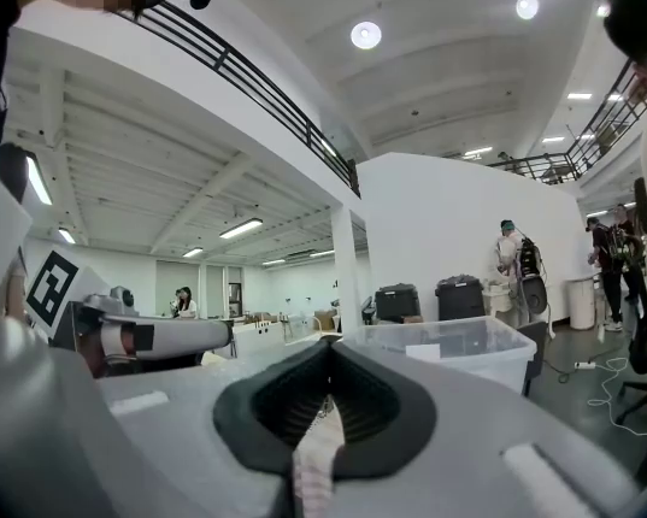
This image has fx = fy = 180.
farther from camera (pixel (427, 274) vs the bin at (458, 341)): pixel (427, 274)
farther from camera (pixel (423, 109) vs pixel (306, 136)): pixel (423, 109)
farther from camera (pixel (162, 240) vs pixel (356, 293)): pixel (162, 240)
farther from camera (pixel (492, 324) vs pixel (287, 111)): pixel (287, 111)
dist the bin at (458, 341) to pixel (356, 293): 183 cm
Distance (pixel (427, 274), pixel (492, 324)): 237 cm
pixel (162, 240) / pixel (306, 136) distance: 363 cm
